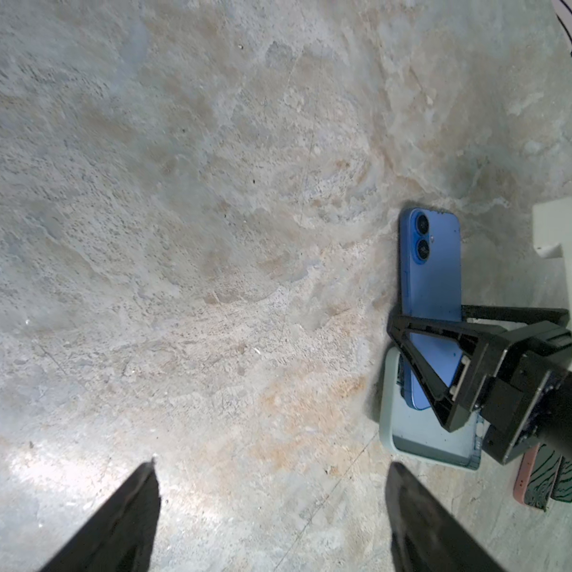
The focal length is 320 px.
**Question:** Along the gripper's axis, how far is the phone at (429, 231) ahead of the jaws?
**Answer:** 7.2 inches

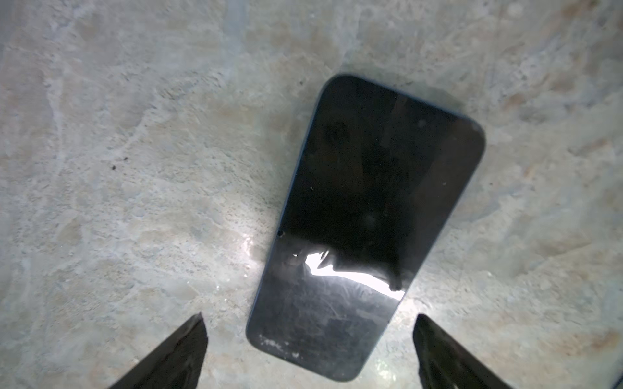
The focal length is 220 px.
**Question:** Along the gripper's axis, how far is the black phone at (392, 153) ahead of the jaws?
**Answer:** 1.2 inches

